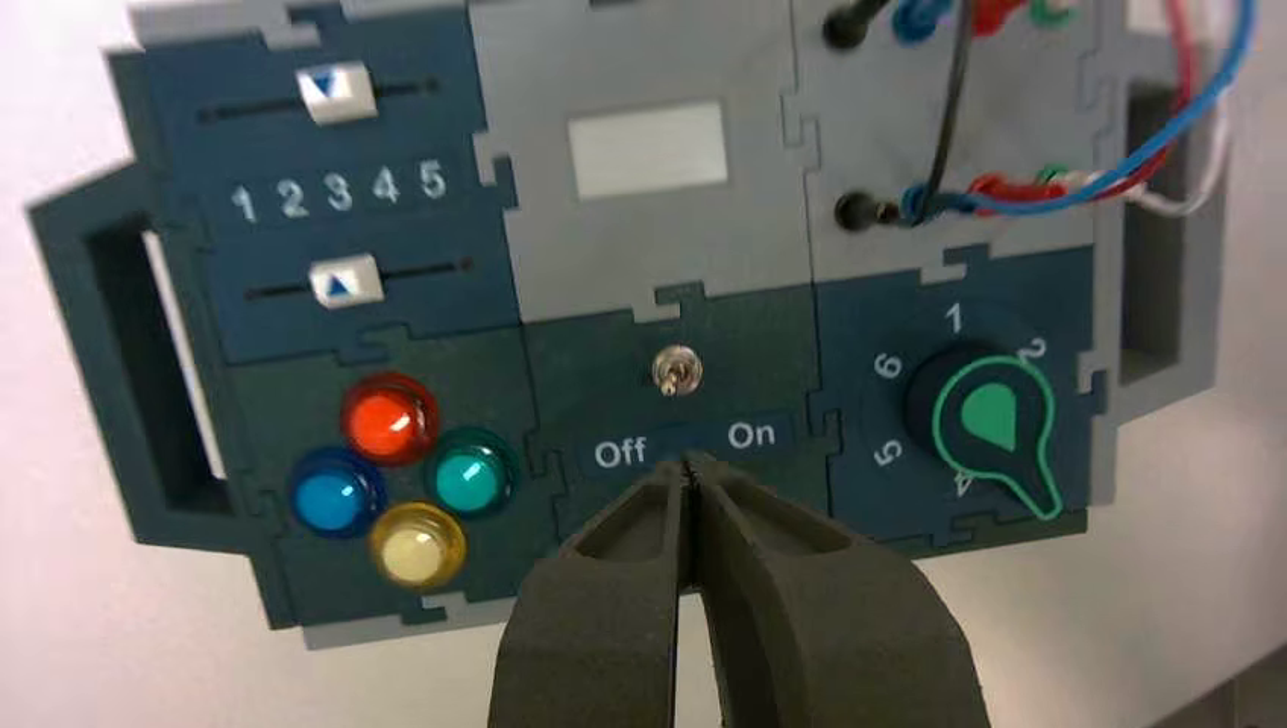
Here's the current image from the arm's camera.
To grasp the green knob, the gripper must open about 50 mm.
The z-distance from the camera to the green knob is 218 mm.
